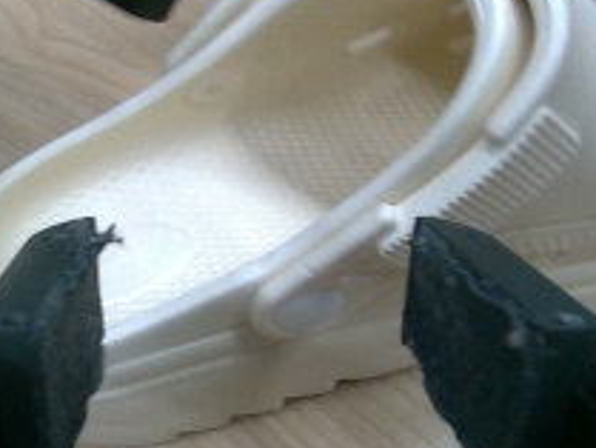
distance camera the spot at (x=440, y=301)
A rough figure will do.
9 cm.
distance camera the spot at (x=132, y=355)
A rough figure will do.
15 cm.
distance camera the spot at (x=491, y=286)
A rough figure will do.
8 cm.
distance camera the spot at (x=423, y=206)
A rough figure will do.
14 cm.
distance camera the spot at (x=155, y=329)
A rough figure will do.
15 cm.
